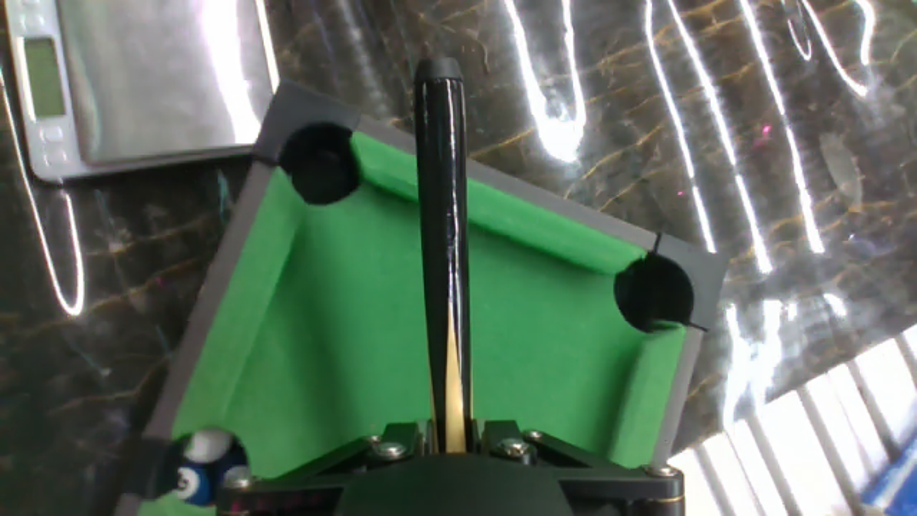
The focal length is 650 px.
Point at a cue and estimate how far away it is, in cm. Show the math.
Location: (437, 92)
Edges: (422, 257), (467, 255)
Apparent span = sqrt((467 - 422)^2 + (257 - 255)^2) = 45 px
Actual span ≈ 1.1 cm
Depth = focal length * actual span / apparent span = 650 * 1.1 / 45 = 15.9 cm
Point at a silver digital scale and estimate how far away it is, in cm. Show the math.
Location: (148, 72)
Edges: (18, 92), (273, 59)
Apparent span = sqrt((273 - 18)^2 + (92 - 59)^2) = 257 px
Actual span ≈ 14.7 cm
Depth = focal length * actual span / apparent span = 650 * 14.7 / 257 = 37.2 cm
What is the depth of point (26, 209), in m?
0.38
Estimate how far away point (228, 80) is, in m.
0.37
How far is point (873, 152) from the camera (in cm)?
37.6
